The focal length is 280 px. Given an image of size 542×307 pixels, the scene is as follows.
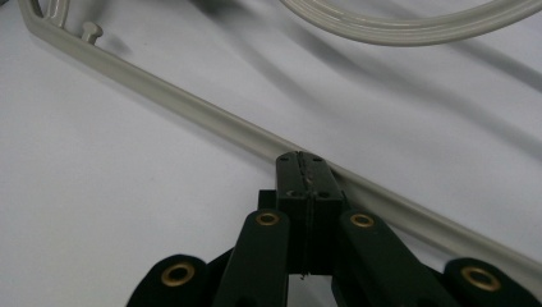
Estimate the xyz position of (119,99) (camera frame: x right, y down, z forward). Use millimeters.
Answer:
(-80, -29, 146)

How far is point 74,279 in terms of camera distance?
11.0 cm

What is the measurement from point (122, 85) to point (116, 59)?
0.051 feet

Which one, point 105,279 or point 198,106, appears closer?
point 105,279

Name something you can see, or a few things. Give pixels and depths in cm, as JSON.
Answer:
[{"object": "bar", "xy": [166, 99], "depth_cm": 14.2}]

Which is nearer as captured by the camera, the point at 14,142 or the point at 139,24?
the point at 14,142

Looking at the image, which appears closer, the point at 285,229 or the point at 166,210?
the point at 285,229

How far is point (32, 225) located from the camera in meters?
0.12

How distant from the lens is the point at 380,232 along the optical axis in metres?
0.06

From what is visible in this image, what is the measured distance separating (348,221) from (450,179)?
76 mm

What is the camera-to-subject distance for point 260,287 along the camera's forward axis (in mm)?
46

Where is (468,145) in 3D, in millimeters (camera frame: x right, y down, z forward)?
(87, -4, 121)

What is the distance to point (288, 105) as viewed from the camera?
0.444ft

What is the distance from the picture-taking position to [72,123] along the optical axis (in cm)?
14.2

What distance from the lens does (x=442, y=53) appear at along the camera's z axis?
0.14 meters

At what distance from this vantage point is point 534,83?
13.2cm

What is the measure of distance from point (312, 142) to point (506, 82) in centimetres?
10.0

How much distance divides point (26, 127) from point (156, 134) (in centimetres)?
7.1
